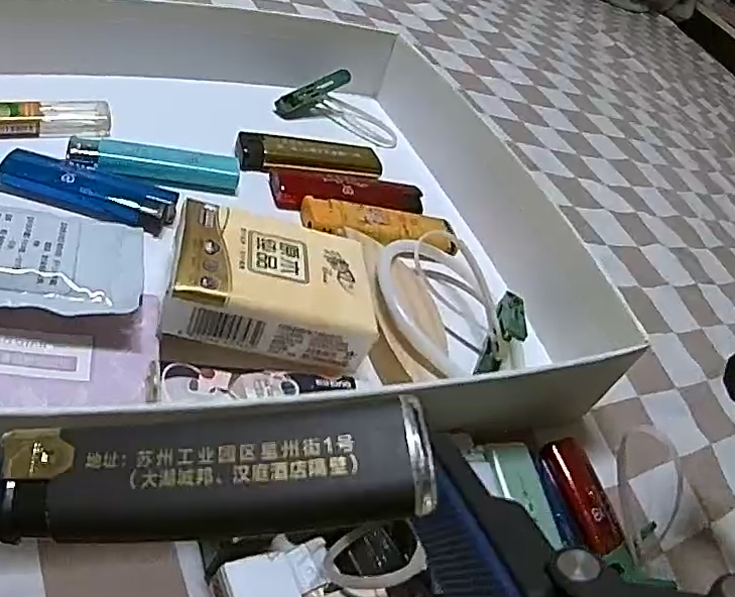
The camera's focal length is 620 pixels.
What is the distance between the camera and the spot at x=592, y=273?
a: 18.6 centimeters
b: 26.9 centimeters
b: 26.9 centimeters
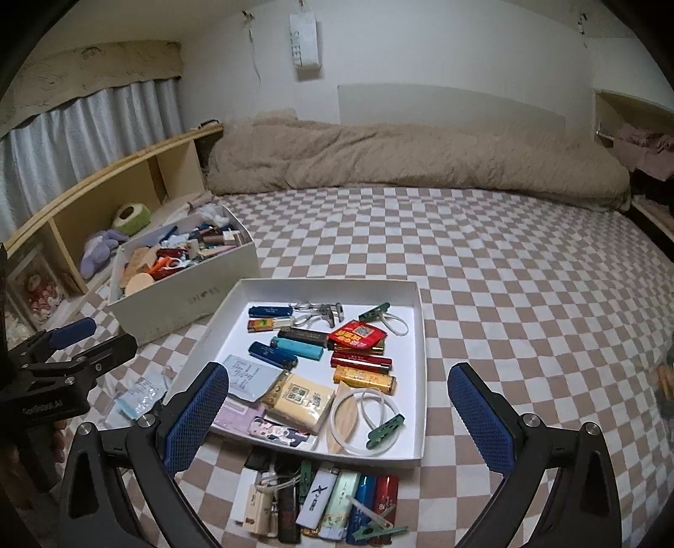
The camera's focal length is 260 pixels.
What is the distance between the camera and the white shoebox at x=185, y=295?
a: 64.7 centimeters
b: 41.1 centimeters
b: 41.1 centimeters
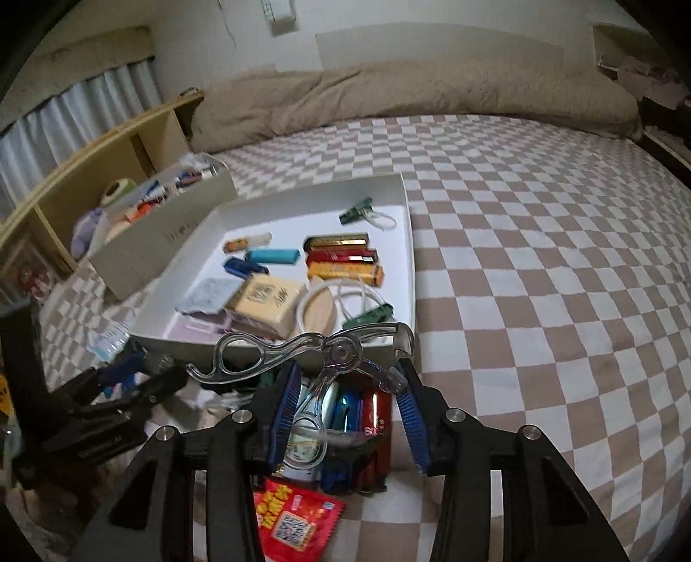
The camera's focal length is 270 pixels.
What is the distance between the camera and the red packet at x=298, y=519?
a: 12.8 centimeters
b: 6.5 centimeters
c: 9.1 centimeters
a: 12.8 centimeters
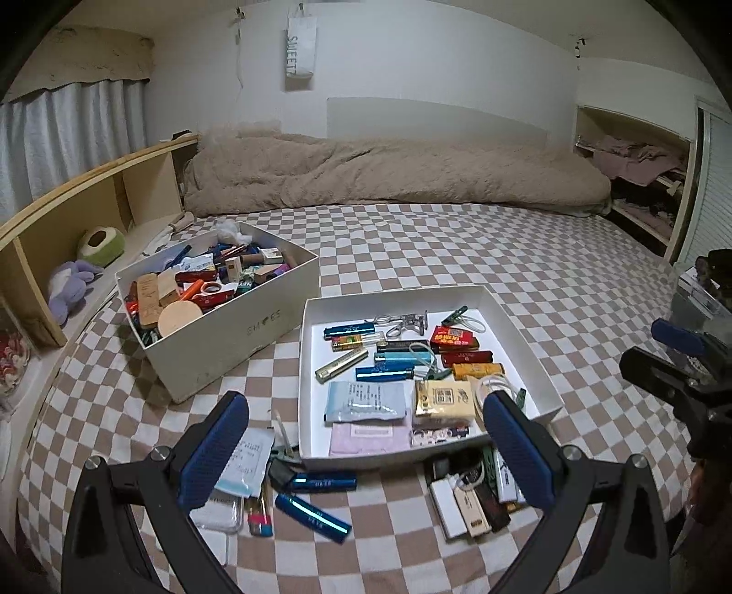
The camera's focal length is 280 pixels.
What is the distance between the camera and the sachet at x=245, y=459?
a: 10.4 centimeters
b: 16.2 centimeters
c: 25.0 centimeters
c: 25.0 centimeters
